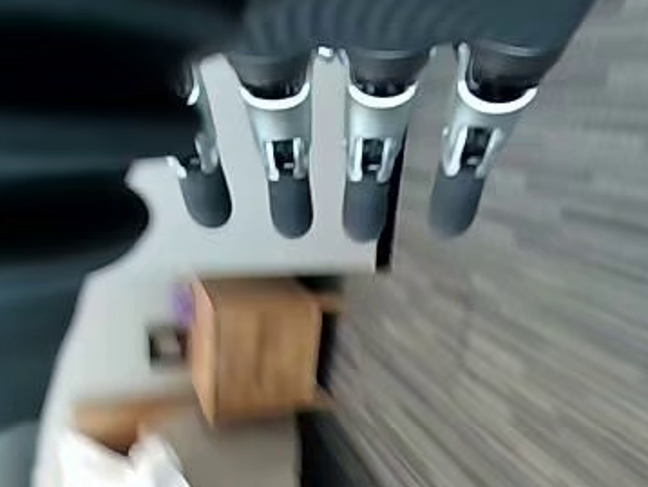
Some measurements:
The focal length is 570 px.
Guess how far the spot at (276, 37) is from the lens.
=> 9 centimeters
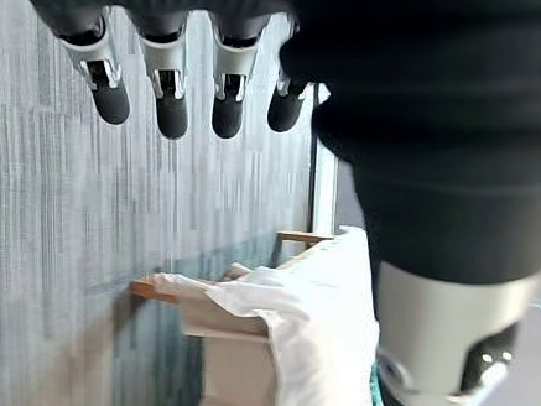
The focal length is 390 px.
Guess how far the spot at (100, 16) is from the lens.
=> 10 centimeters
